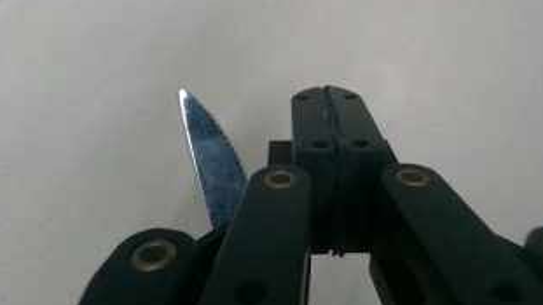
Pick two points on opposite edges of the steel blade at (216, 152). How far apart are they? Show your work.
Real size ≈ 1.3 cm
Edge pixels: (193, 160), (231, 148)
Size in the image = √((231 − 193)² + (160 − 148)²) = 40 px
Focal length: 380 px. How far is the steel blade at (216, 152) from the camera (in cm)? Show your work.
Depth = focal length × real size / size in the image = 380 × 1.3 / 40 = 12.3 cm
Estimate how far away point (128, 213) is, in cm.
11.9
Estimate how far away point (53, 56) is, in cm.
12.4
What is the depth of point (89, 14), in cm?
12.8
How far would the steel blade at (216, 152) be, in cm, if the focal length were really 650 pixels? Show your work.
Depth = focal length × real size / size in the image = 650 × 1.3 / 40 = 21.1 cm
